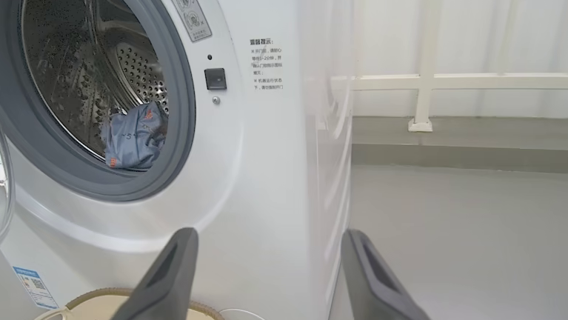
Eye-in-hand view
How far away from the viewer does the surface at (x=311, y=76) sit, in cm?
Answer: ~36.0 cm
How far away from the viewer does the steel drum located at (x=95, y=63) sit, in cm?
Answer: ~68.2 cm
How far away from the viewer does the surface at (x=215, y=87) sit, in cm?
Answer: ~37.0 cm
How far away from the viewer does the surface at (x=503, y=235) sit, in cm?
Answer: ~78.7 cm
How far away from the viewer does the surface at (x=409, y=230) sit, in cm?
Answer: ~83.0 cm
